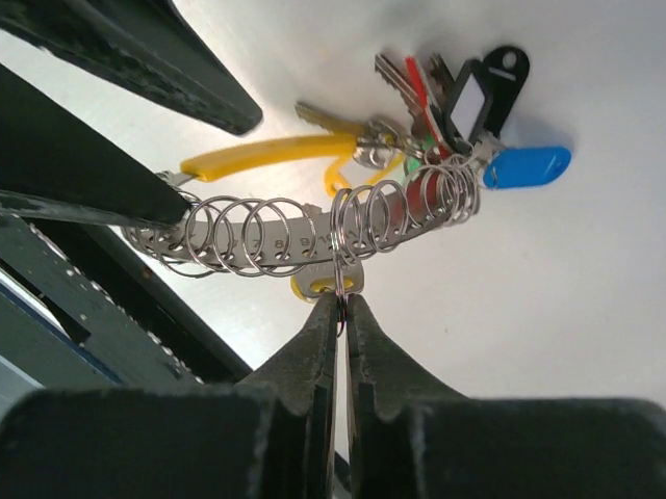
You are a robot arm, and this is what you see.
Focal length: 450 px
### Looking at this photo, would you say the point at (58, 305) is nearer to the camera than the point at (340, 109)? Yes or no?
no

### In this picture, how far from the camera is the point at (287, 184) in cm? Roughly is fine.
approximately 24 cm

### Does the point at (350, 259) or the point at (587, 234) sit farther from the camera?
the point at (587, 234)

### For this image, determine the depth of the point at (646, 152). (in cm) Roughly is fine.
approximately 21 cm

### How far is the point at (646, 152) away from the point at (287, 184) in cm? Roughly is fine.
approximately 18 cm

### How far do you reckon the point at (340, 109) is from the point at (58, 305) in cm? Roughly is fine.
approximately 23 cm

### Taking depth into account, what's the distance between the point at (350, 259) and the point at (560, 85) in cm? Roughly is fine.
approximately 13 cm

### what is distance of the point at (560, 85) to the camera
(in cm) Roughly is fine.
approximately 20 cm

